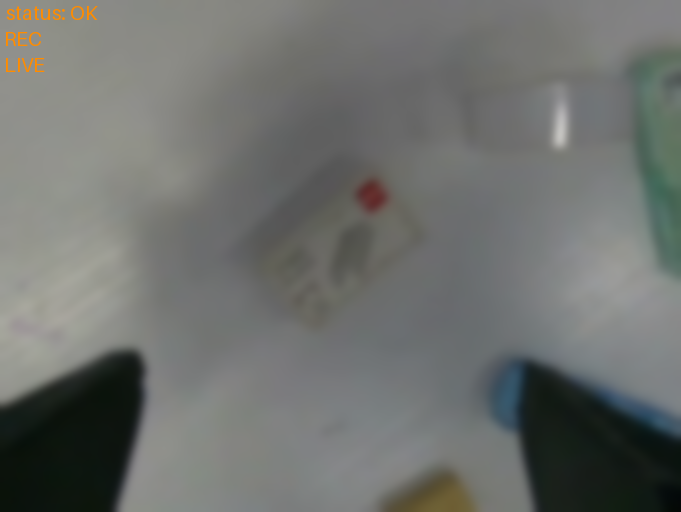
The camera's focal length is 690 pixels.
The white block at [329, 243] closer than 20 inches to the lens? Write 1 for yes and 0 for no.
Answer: 1
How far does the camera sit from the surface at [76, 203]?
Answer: 9.1 inches.
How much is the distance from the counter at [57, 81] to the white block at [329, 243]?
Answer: 4.0 inches.
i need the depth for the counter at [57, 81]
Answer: 8.9 inches.
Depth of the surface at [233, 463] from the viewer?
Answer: 9.8 inches.
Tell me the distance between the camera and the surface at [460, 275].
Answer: 10.0 inches.
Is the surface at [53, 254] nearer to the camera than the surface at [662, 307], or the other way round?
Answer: The surface at [53, 254].
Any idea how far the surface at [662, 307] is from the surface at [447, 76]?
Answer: 4.9 inches.
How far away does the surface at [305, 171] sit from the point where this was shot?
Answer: 9.5 inches.
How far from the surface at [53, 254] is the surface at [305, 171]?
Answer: 3.5 inches.
